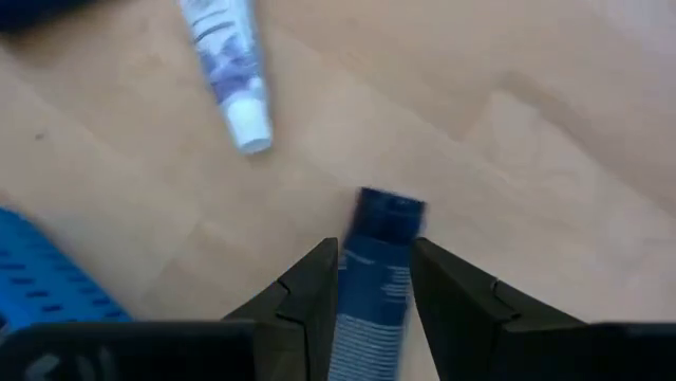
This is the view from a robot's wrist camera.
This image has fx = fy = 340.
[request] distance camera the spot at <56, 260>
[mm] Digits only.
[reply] 143
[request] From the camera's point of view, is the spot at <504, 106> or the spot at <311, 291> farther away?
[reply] spot at <504, 106>
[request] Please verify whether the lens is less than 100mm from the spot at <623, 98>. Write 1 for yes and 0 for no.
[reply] 0
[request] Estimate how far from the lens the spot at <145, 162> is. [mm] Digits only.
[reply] 160
